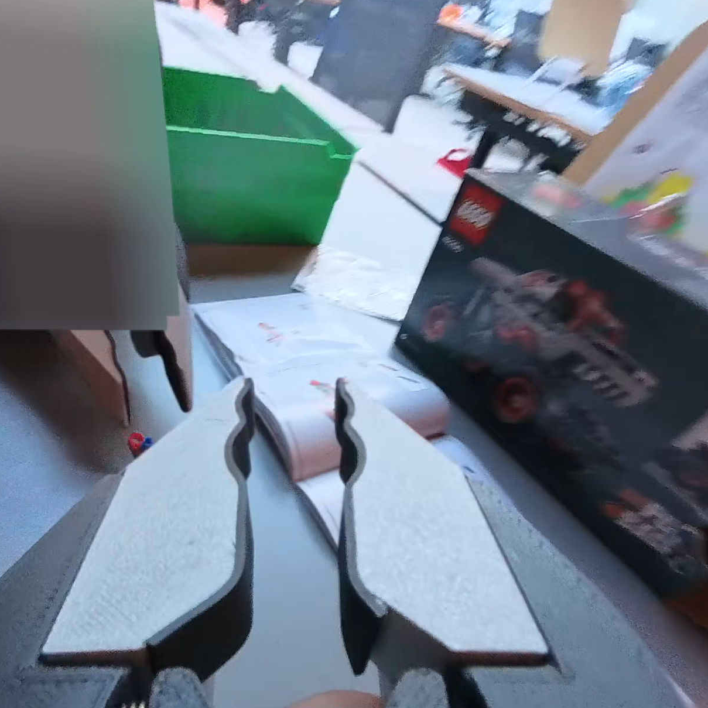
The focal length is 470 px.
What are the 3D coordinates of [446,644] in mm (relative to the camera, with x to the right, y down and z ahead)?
(13, 40, 61)

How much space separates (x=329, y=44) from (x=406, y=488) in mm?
1982

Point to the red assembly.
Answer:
(136, 441)

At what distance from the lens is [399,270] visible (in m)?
0.543

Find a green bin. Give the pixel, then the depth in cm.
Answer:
[252,170], 44.4 cm

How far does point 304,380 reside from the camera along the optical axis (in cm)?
32.4

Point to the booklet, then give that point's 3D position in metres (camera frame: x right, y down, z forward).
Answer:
(318,377), at (-0.026, 0.019, 0.332)

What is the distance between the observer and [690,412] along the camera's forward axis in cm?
26.2

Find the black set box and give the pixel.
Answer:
[598,370]

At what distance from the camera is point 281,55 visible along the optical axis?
11.912 ft

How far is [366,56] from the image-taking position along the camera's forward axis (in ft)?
5.461

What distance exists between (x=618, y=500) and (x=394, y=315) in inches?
9.47

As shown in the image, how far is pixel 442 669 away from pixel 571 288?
278 mm

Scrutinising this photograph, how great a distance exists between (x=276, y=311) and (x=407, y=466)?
32.2 centimetres

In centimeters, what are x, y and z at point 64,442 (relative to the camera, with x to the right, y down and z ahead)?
(-16.6, 5.1, 24.8)

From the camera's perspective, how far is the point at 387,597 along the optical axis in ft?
0.218

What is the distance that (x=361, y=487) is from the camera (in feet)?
0.295

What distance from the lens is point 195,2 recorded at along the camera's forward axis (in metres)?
4.951
